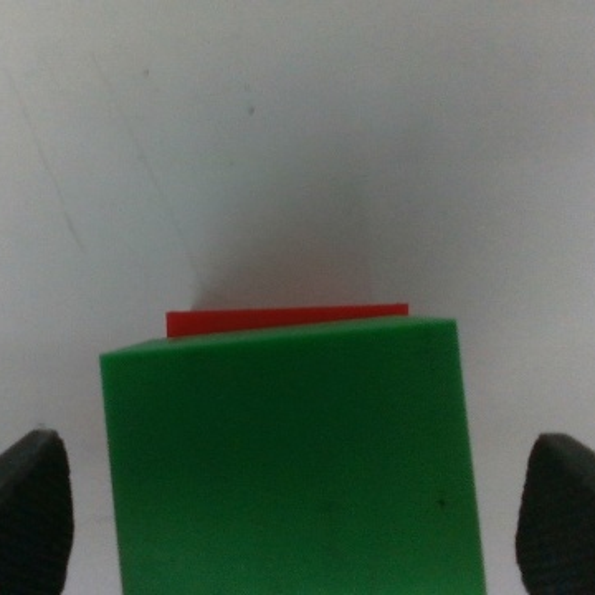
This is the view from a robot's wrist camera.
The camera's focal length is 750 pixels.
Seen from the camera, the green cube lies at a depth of 11 centimetres.
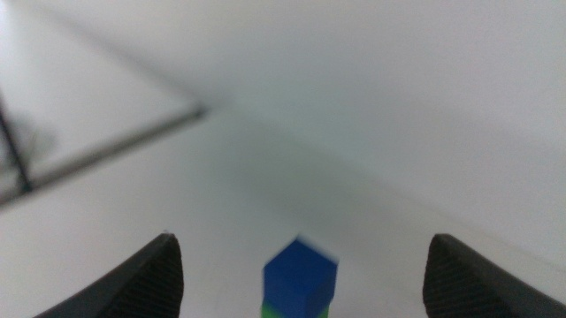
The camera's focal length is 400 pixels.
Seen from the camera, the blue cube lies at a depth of 34 centimetres.
